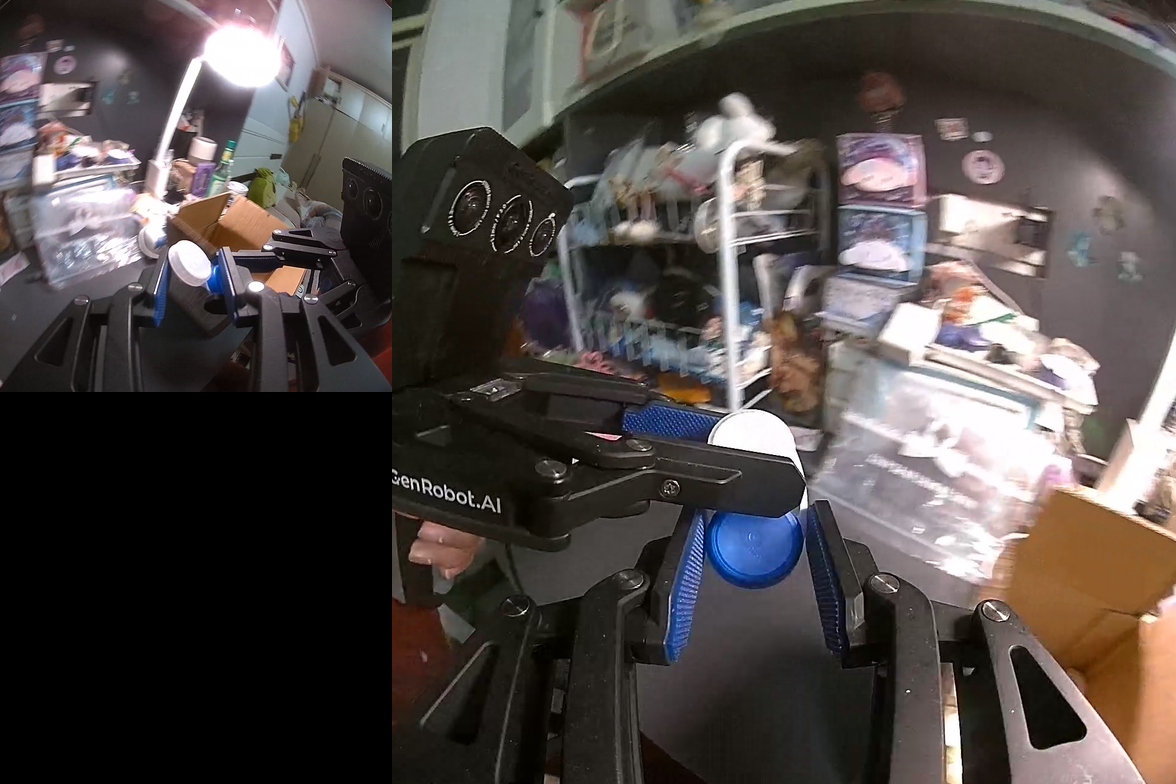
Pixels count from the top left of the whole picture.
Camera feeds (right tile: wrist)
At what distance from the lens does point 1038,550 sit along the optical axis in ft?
0.577

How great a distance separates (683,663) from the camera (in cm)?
23.0

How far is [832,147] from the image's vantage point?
50.1cm

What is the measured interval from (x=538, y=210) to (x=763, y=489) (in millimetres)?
115

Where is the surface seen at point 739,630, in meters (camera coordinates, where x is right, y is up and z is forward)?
(-0.032, -0.193, 0.263)

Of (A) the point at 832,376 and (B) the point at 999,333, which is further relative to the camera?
(A) the point at 832,376

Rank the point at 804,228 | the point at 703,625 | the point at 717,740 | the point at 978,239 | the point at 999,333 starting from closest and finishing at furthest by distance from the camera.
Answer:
the point at 717,740 < the point at 703,625 < the point at 999,333 < the point at 978,239 < the point at 804,228

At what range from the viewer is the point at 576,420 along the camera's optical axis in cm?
12.9

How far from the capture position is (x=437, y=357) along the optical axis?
73 millimetres

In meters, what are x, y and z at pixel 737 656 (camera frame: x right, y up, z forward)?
(-0.032, -0.205, 0.242)

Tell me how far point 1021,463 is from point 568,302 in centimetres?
68.7

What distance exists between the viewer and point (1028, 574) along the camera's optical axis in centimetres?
18.5

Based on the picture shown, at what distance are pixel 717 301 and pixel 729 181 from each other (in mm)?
159

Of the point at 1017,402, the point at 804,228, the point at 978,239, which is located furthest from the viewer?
the point at 804,228

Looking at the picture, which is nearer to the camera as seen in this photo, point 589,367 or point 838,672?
point 838,672

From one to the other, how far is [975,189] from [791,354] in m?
0.357

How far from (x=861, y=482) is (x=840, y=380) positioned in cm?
13.9

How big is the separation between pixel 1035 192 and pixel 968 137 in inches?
4.58

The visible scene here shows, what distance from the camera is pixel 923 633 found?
2.38 inches

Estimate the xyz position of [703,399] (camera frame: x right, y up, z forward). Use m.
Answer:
(-0.122, -0.009, 0.564)

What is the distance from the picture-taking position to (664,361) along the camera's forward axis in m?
0.511

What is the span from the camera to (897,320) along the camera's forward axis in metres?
0.387

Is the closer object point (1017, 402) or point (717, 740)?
point (717, 740)
